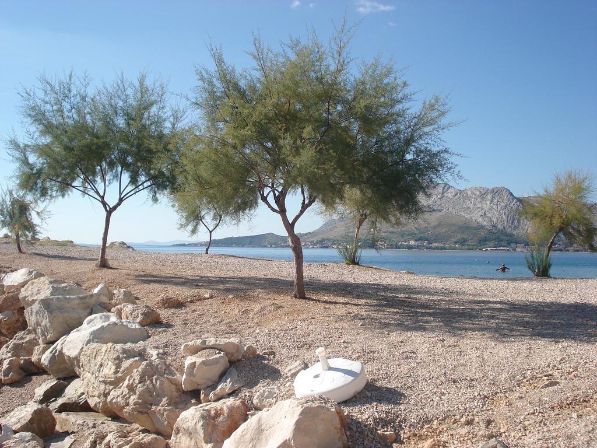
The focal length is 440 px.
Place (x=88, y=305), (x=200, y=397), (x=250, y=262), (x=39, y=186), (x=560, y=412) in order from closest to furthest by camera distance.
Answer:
(x=560, y=412) < (x=200, y=397) < (x=88, y=305) < (x=39, y=186) < (x=250, y=262)

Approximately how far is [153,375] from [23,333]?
17.1 feet

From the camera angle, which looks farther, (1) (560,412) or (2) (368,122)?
(2) (368,122)

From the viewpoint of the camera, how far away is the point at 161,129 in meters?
14.9

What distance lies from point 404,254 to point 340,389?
7135 centimetres

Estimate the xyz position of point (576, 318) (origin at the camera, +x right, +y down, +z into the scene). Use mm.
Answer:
(5434, 1838, 8586)

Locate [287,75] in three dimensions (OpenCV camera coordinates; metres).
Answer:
(-0.23, -3.16, 9.37)

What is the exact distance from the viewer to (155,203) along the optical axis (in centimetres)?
1638

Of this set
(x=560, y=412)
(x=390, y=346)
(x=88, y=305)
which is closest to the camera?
(x=560, y=412)

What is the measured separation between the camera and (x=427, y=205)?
1201 cm

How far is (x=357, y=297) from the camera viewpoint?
35.4 feet

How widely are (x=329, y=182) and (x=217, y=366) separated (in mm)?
4678

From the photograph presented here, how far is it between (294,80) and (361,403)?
6.91m

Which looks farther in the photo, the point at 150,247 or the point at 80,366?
the point at 150,247

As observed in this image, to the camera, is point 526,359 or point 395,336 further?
point 395,336

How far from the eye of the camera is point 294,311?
8938 mm

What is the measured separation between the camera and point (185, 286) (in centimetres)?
1195

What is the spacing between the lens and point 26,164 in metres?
15.5

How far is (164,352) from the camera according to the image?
22.0 feet

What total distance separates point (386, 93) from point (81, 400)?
27.4ft

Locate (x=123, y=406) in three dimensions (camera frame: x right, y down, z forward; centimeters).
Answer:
(-226, 235, 567)

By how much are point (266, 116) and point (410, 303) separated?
5.37 meters

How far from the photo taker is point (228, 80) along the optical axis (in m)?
10.0
